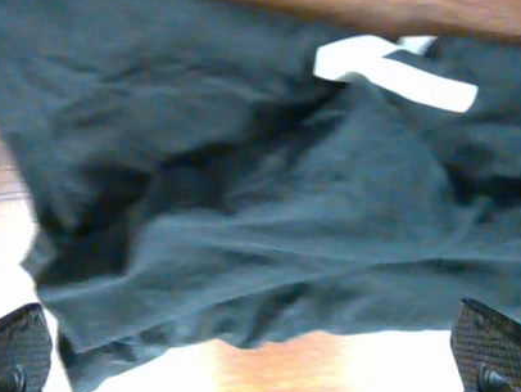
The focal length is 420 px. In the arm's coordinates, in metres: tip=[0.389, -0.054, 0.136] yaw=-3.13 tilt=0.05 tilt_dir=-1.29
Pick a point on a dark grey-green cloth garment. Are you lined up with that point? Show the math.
Dark grey-green cloth garment: at (226, 202)
Going straight down, the gripper lands at: (255, 160)
Error right in the image ≈ -0.012 m
Error up in the image ≈ -0.016 m
Image right, in the arm's axes = (cos(yaw), sin(yaw)) = (cos(-3.13), sin(-3.13)) = (-1.000, -0.012)
Image up, in the arm's axes = (-sin(yaw), cos(yaw)) = (0.012, -1.000)
Move = error right * image right + error up * image up = -0.012 * (-1.000, -0.012) + (-0.016) * (0.012, -1.000) = (0.012, 0.016) m
Target = tip + move = (0.389, -0.054) + (0.012, 0.016) = (0.401, -0.038) m
Length of the move = sqrt(0.012^2 + 0.016^2) = 0.02000 m
Lined up (within 0.02 m)? 0.02000 >= 0.02, so no
